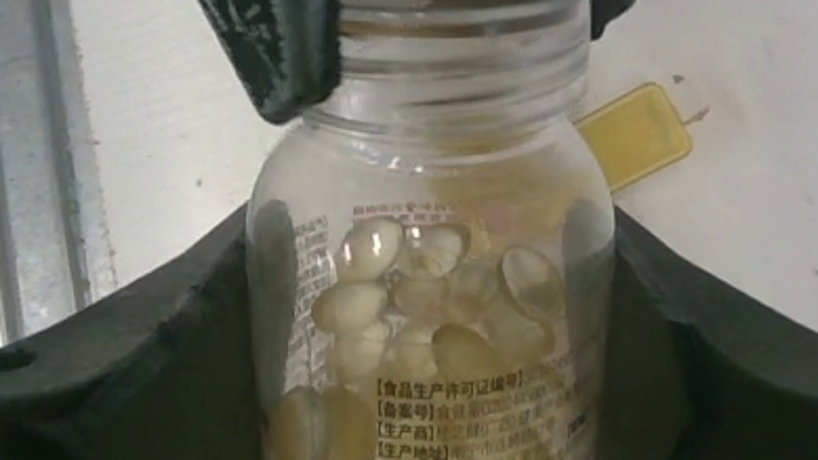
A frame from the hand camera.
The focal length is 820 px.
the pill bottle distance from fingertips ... 5 cm
